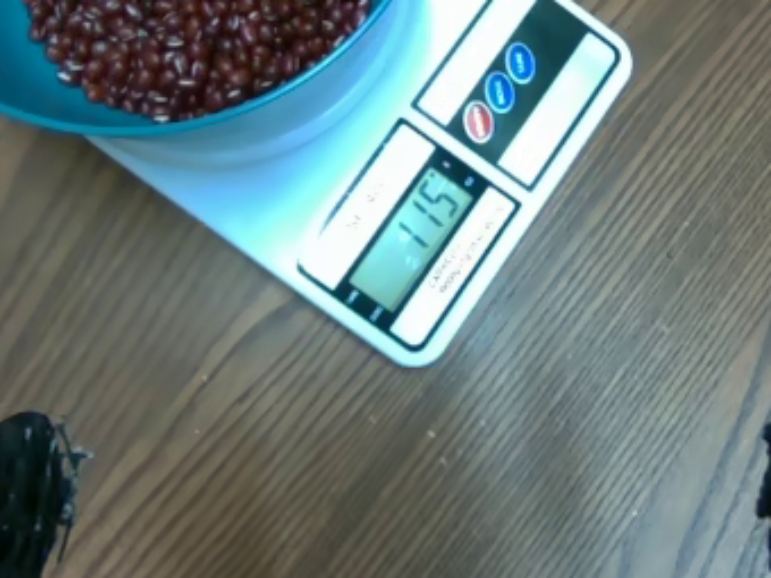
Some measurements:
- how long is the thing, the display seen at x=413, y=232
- About 52 millimetres
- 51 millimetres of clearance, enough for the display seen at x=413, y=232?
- Yep
